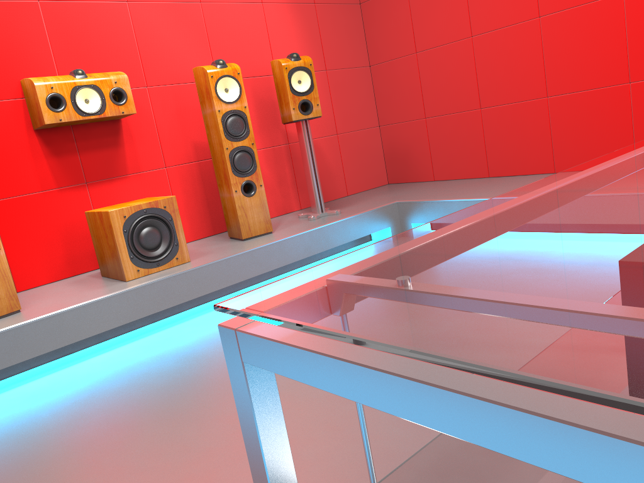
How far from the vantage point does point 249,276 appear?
301 cm

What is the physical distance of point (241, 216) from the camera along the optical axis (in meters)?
3.29

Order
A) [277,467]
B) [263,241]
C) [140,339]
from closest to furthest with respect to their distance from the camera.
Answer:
[277,467] < [140,339] < [263,241]

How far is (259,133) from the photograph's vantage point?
13.0ft

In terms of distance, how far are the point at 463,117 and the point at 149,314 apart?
2.70 m

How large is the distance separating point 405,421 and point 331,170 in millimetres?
3101

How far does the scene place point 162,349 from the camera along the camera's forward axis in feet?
7.98

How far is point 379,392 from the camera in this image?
287mm

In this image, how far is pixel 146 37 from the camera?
134 inches

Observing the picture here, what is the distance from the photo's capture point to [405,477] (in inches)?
19.9

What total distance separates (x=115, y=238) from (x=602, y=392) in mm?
2746

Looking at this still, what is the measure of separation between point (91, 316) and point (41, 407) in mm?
504

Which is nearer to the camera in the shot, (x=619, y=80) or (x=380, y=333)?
(x=380, y=333)

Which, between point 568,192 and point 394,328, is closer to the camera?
point 394,328

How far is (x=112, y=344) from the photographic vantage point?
2629 millimetres

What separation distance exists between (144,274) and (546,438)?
2773 mm

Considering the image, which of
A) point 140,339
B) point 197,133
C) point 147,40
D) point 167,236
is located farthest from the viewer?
point 197,133

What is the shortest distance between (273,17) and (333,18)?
597 mm

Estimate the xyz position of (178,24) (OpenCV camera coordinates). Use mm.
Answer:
(-912, -1375, 3540)

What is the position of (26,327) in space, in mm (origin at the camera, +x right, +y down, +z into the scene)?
(-1222, 357, 2303)

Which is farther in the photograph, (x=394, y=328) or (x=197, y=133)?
(x=197, y=133)

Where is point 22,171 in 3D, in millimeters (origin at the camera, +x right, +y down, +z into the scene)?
(-1603, -376, 2989)

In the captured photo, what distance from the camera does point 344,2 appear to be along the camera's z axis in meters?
4.46
